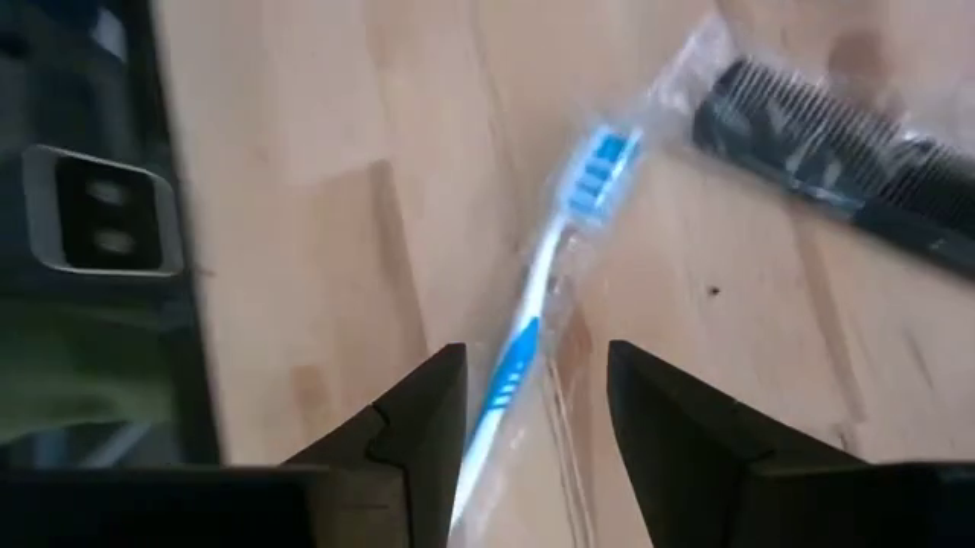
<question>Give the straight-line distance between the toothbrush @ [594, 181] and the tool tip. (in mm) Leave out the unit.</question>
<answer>68</answer>
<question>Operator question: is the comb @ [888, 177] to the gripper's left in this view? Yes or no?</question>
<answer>No.</answer>
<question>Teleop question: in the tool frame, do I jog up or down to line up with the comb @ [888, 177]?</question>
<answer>up</answer>
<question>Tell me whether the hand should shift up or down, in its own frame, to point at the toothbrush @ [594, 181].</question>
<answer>up</answer>
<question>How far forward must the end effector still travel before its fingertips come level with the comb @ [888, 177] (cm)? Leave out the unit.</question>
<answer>4.5</answer>
